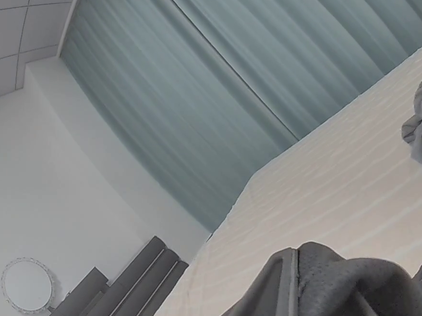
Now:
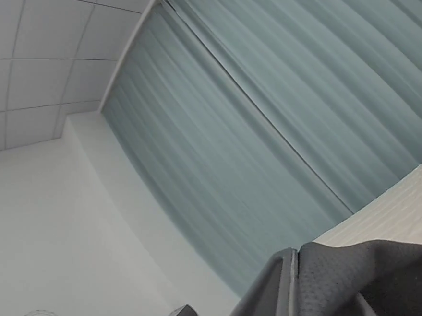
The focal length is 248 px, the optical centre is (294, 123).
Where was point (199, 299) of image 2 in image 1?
[166, 230]
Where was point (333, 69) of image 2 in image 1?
[282, 1]
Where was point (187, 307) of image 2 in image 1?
[156, 238]
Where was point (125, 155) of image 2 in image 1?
[87, 98]
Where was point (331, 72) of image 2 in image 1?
[280, 4]
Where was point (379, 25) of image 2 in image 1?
out of view
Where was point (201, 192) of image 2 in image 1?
[160, 128]
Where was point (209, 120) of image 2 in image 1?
[163, 55]
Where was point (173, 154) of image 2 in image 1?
[131, 92]
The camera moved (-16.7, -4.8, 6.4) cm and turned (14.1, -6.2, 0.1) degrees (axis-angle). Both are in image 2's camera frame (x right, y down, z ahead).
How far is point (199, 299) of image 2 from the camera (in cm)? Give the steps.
In image 1: (166, 230)
Lens distortion: too large to triangulate
Depth by eye ≈ 198.5 cm
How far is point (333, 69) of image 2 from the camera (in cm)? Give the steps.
In image 1: (282, 1)
Lens distortion: too large to triangulate
Depth by eye ≈ 160.8 cm
